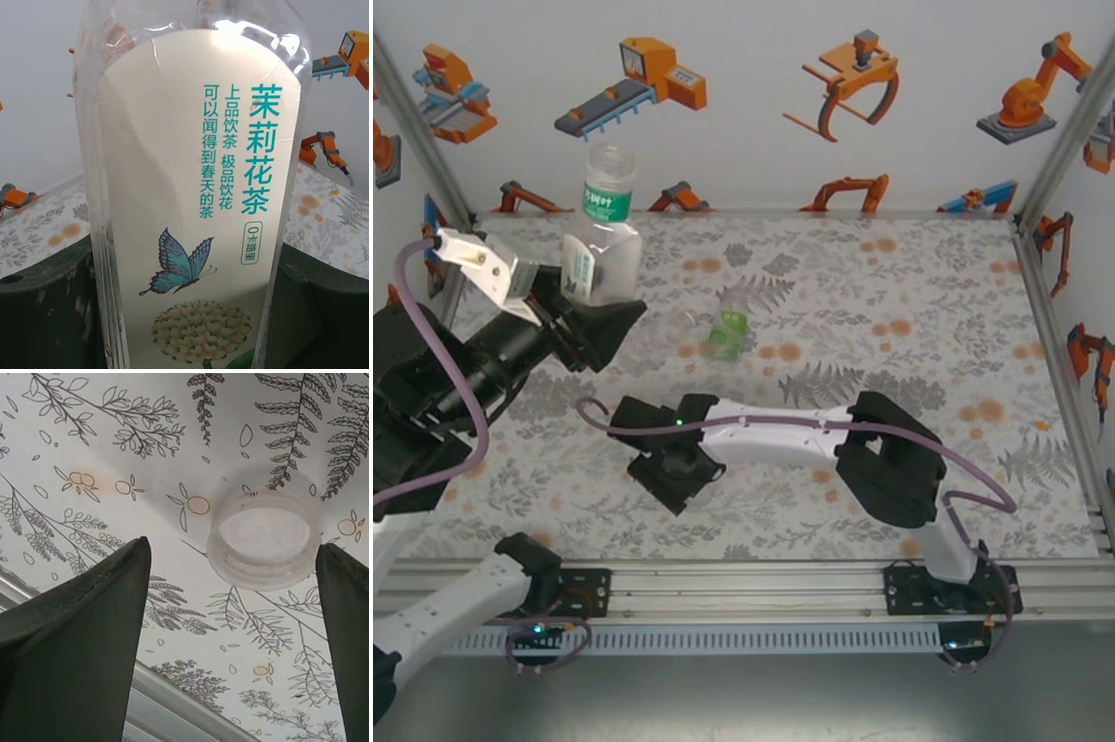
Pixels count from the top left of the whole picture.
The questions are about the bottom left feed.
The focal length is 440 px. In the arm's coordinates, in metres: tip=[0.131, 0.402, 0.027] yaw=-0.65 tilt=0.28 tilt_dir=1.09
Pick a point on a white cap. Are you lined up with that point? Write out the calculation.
White cap: pixel (261, 538)
Spot straight below the gripper: (235, 519)
Gap right in the picture ~ 0.010 m
Gap up in the picture ~ -0.010 m
Picture right, in the arm's axes = (cos(yaw), sin(yaw)) = (cos(-0.65), sin(-0.65)) = (0.796, -0.605)
Picture up, in the arm's axes = (-sin(yaw), cos(yaw)) = (0.605, 0.796)
Move = gap right * picture right + gap up * picture up = 0.010 * (0.796, -0.605) + (-0.010) * (0.605, 0.796) = (0.002, -0.014) m
Goal = tip + move = (0.131, 0.402) + (0.002, -0.014) = (0.133, 0.388) m
Distance to move = sqrt(0.002**2 + (-0.014)**2) = 0.014 m
Lined up (within 0.02 m)? 0.014 < 0.02, so yes
